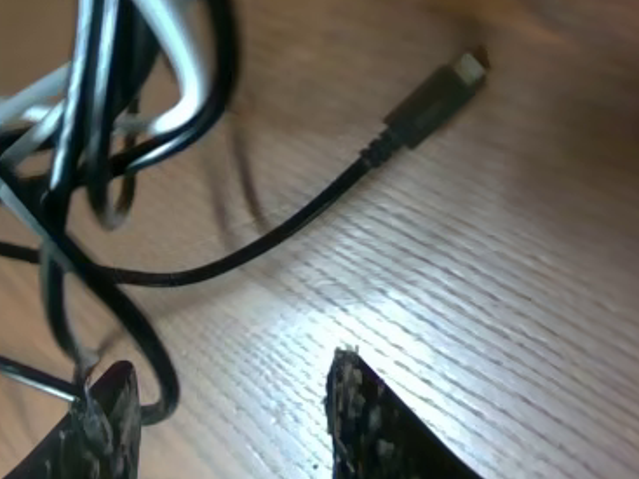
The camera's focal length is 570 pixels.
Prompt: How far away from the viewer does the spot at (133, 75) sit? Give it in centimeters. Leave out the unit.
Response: 8.7

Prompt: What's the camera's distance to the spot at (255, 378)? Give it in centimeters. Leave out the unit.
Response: 19.6

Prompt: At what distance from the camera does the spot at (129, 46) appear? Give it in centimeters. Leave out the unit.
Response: 8.3

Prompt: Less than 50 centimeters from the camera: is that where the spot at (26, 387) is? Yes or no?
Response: yes

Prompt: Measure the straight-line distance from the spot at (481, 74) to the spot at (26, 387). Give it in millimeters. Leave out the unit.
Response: 242

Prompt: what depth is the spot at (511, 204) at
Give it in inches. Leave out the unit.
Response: 6.0

